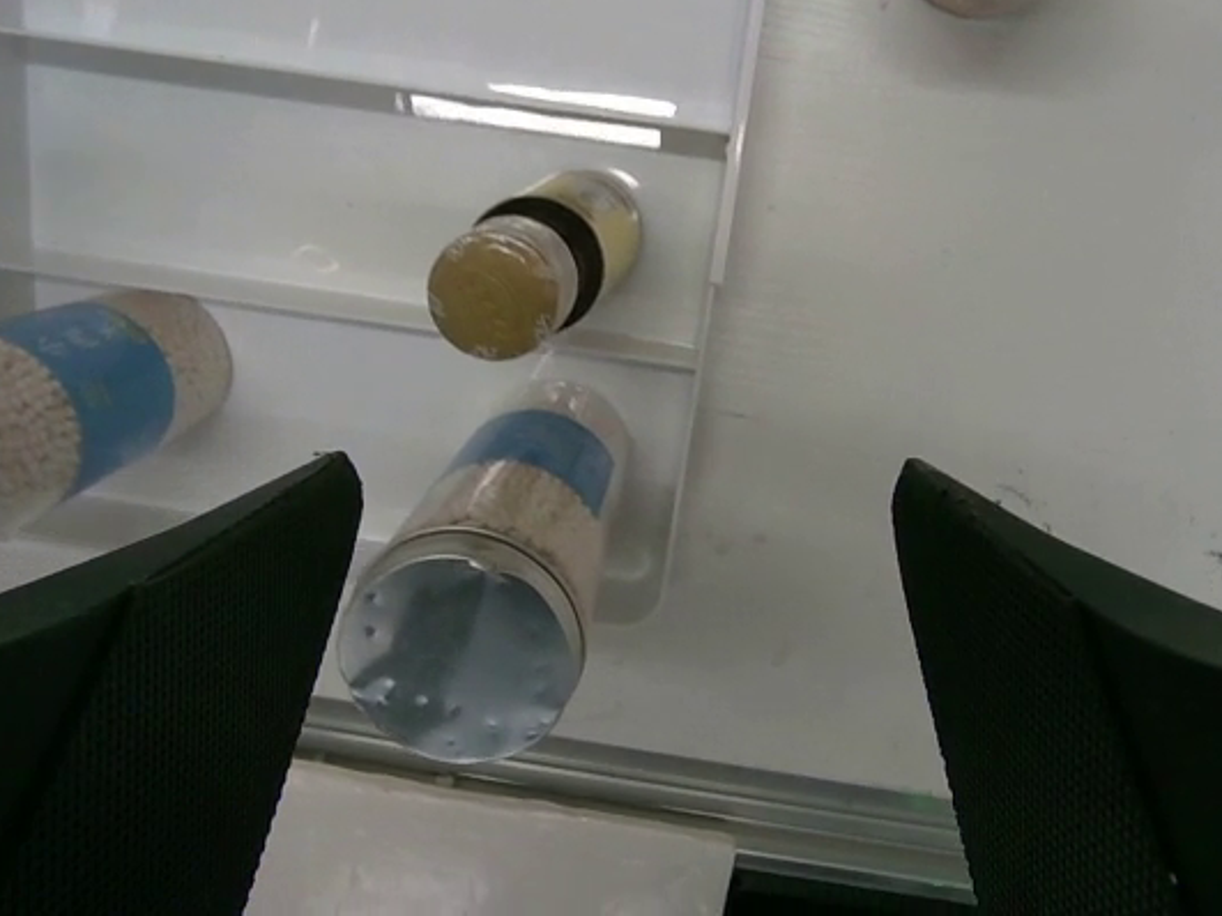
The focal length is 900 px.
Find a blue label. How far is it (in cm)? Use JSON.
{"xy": [116, 376], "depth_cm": 28.7}
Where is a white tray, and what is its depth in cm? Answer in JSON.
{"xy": [254, 51], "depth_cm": 32.5}
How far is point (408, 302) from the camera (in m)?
0.345
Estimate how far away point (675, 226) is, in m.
0.335
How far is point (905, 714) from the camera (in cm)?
38.2
